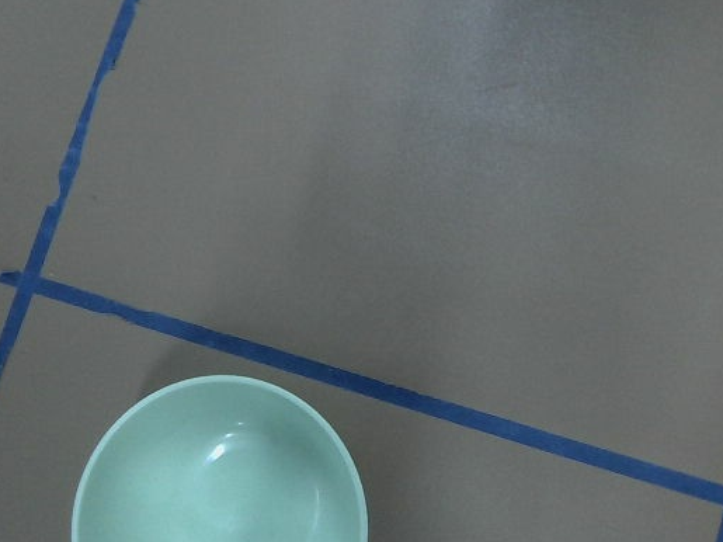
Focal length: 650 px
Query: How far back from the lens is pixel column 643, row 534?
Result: 0.332 m
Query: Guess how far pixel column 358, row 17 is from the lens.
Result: 0.373 m
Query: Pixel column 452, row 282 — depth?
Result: 0.353 m
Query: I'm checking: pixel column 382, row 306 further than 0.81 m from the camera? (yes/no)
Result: No
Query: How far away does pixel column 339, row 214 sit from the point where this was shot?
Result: 0.362 m
